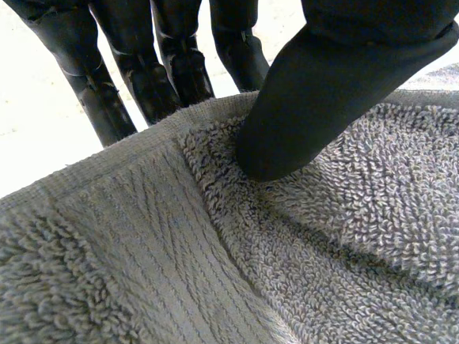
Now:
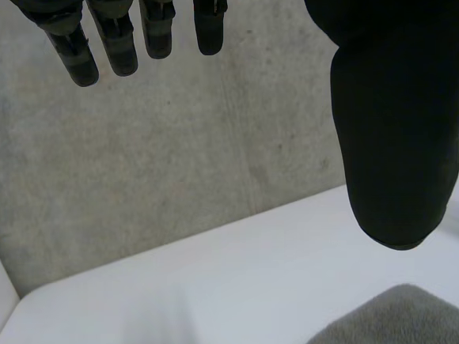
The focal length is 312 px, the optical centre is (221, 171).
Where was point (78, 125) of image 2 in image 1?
out of view
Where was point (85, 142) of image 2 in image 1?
out of view
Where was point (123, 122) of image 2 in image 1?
out of view
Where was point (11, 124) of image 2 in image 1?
out of view
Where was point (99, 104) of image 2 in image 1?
out of view
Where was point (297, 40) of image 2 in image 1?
out of view
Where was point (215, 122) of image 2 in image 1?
out of view
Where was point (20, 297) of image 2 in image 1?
out of view
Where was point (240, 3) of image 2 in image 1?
out of view
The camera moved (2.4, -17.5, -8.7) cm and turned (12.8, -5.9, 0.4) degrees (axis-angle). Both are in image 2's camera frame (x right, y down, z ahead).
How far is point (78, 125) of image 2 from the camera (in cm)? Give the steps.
In image 1: out of view, so can't triangulate
Estimated depth ≈ 63.7 cm
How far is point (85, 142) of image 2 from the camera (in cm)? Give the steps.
In image 1: out of view, so can't triangulate
Estimated depth ≈ 64.8 cm
